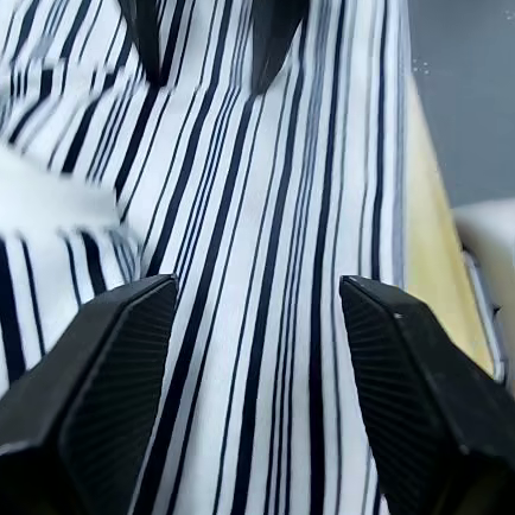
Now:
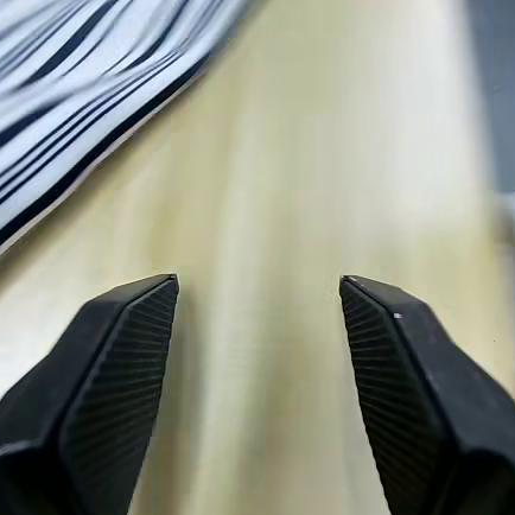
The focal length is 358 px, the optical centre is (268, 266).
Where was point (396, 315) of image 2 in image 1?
on the gripper
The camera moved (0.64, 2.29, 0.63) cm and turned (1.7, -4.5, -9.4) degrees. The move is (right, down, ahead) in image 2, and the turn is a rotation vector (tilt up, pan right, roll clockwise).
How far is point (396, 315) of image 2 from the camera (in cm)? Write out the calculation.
Same point in image 1: it moves with the camera, so can't triangulate
Estimated depth ≈ 6.8 cm
